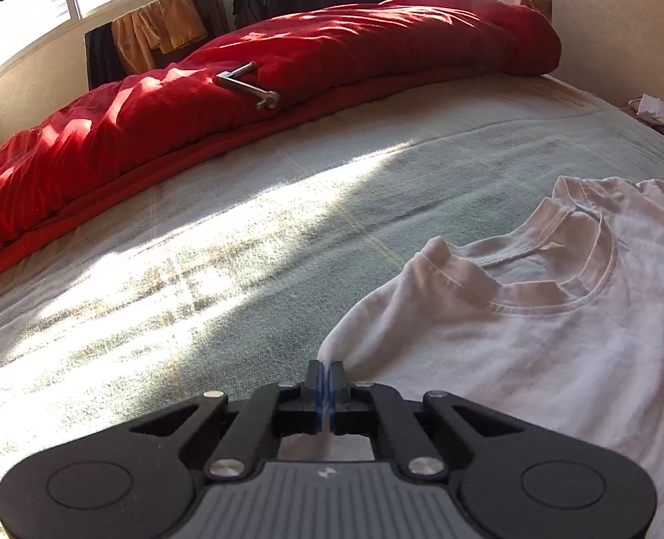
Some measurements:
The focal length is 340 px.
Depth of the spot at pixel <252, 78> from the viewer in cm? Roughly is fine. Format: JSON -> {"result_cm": 43}
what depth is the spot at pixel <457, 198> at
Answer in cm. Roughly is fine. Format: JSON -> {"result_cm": 26}
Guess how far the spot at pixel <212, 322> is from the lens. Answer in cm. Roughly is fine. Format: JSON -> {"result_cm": 21}
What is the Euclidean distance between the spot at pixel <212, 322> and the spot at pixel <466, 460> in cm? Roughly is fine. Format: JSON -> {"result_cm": 18}
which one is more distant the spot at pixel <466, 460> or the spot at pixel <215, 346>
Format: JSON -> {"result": "spot at pixel <215, 346>"}
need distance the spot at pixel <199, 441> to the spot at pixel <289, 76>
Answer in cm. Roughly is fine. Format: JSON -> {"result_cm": 46}
